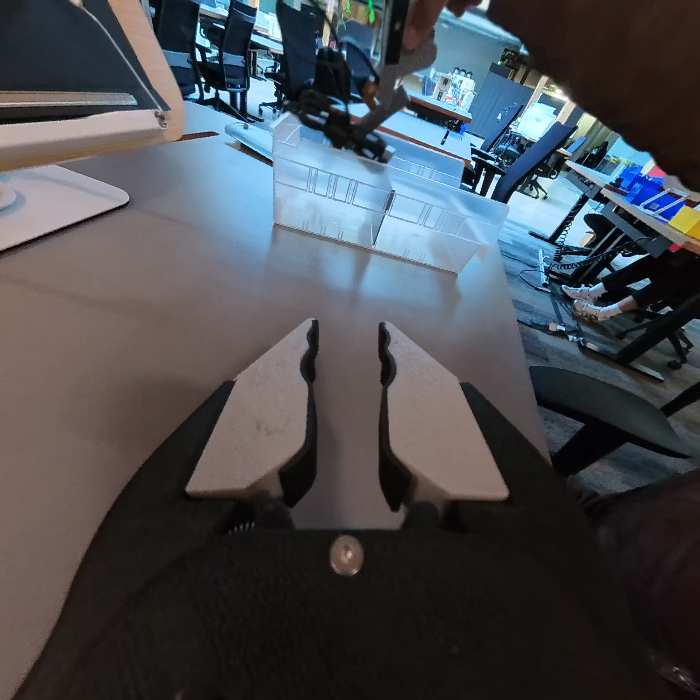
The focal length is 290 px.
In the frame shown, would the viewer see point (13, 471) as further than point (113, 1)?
No

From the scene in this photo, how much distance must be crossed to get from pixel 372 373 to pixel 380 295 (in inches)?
4.66

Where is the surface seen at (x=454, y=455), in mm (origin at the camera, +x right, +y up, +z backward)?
(25, -26, -71)

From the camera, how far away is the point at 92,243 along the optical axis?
0.261m

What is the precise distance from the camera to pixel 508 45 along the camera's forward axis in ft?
15.232

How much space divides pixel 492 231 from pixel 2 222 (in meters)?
0.482

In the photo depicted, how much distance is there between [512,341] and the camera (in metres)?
0.335

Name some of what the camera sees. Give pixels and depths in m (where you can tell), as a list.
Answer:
- monitor [76,68]: 0.213 m
- office chair [606,412]: 0.397 m
- grey table [189,303]: 0.242 m
- bin among tangled black cables [332,191]

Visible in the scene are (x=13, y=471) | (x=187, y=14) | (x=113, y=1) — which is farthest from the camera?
(x=187, y=14)

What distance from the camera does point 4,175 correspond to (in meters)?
0.286

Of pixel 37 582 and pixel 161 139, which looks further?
pixel 161 139

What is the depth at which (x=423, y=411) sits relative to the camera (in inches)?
3.28

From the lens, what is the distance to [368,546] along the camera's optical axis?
0.167 feet

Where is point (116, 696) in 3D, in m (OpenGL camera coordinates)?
(-0.029, -0.043, -0.037)

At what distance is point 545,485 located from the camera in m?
0.064

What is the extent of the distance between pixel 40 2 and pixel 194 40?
296.8 cm

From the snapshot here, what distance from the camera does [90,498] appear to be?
0.138m

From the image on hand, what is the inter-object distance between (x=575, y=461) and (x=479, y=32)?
649.4 cm
